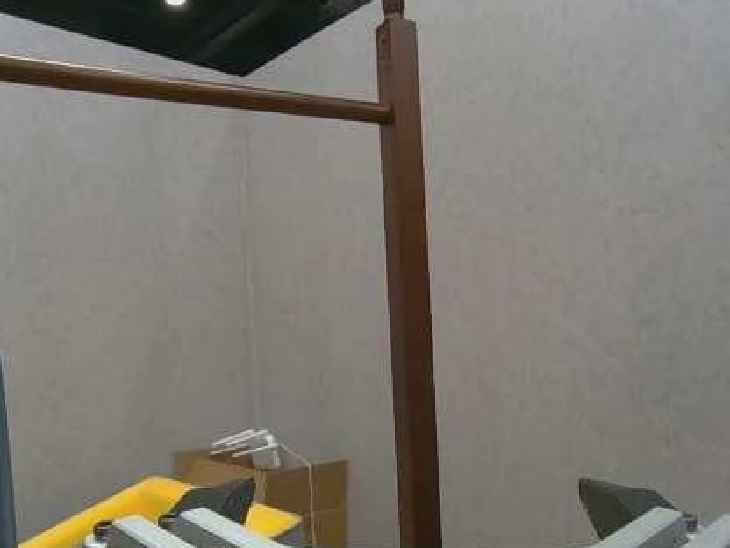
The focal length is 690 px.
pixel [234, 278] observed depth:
263.1 cm
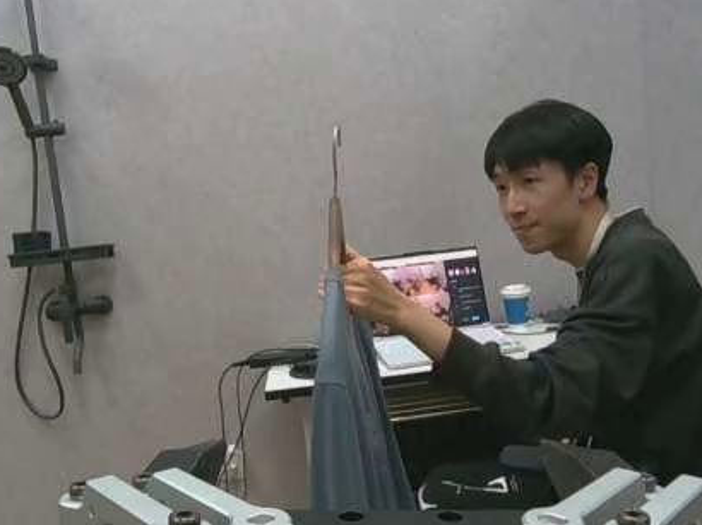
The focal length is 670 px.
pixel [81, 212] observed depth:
202.6 cm
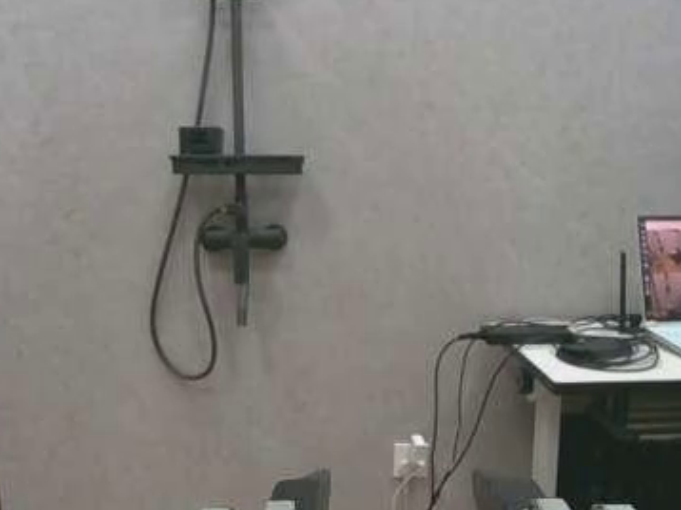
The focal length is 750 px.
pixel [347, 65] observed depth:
171.2 cm
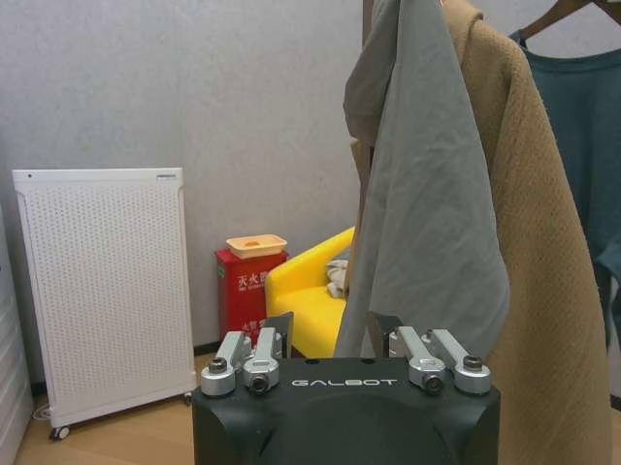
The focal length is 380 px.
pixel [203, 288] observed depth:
206.1 cm
